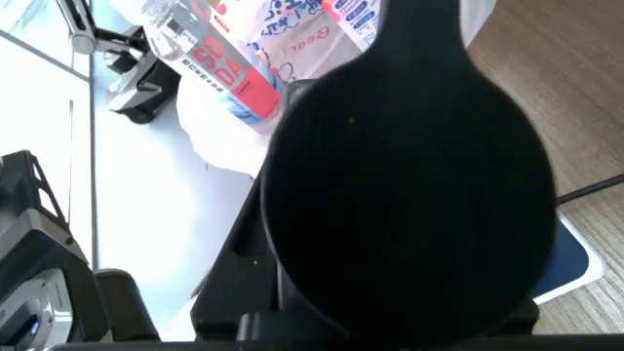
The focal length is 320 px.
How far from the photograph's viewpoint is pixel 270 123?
31.9 centimetres

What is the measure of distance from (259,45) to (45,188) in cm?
46.6

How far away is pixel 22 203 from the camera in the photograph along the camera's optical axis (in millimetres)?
517

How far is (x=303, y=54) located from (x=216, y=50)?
0.558 ft

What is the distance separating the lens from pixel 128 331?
0.470m

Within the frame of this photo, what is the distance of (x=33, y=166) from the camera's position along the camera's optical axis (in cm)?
57.4

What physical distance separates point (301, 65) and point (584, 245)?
0.316 m

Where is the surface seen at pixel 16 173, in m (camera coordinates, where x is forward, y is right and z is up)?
(0.559, -0.518, 0.003)

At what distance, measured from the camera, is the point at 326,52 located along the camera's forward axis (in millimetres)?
374

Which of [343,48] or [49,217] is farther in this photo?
[49,217]

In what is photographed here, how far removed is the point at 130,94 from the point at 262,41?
154.4 cm

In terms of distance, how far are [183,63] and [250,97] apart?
0.063 metres

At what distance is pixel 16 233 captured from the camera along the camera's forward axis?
0.469m

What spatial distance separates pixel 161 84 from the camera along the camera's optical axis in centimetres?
169.8

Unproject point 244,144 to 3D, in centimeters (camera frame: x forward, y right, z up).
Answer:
(33.2, -6.9, 3.1)

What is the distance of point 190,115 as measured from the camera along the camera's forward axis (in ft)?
0.974

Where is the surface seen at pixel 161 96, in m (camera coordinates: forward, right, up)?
(1.745, -0.816, 0.430)

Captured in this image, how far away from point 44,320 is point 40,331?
0.048ft

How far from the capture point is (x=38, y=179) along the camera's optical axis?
56.2 cm
